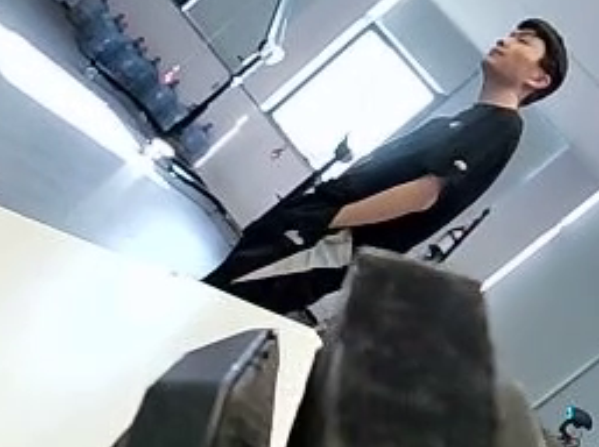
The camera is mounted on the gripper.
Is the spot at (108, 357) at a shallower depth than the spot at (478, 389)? No.
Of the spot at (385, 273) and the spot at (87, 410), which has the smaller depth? The spot at (385, 273).
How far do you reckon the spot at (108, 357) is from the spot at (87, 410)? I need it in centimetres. 10.0 centimetres.
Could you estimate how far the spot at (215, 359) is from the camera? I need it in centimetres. 8.3 centimetres.
